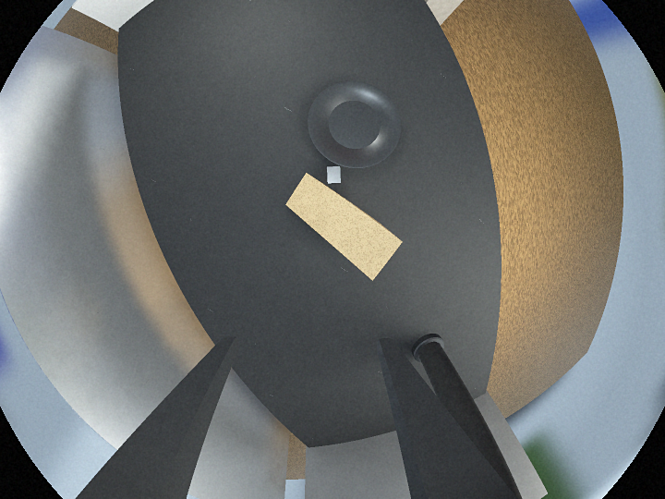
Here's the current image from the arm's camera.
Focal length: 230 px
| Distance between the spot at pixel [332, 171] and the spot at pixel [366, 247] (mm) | 146 |
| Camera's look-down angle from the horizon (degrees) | 72 |
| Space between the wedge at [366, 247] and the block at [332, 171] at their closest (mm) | 5 |
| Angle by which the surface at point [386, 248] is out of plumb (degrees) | 53 |
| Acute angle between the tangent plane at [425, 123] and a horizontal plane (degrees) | 0 |
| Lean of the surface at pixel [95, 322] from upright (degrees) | 0 |
